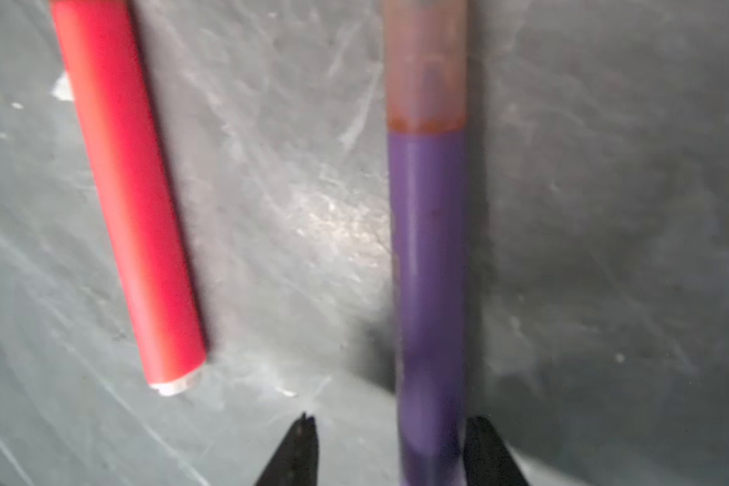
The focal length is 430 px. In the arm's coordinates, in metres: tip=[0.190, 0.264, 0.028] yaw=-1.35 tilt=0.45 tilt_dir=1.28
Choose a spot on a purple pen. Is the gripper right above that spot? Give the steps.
Purple pen: at (430, 290)
Going straight down, the gripper lands at: (387, 429)
Gap right in the picture ≈ 0.010 m
Gap up in the picture ≈ 0.035 m
Picture right, in the arm's axes = (cos(yaw), sin(yaw)) = (cos(-1.35), sin(-1.35)) = (0.219, -0.976)
Picture up, in the arm's axes = (-sin(yaw), cos(yaw)) = (0.976, 0.219)
Move = gap right × picture right + gap up × picture up = 0.010 × (0.219, -0.976) + 0.035 × (0.976, 0.219) = (0.036, -0.002) m
New position = tip + move = (0.190, 0.264) + (0.036, -0.002) = (0.226, 0.262) m
Distance to move = √(0.036² + (-0.002)²) = 0.036 m
Lined up (within 0.02 m)? 0.036 ≥ 0.02, so no
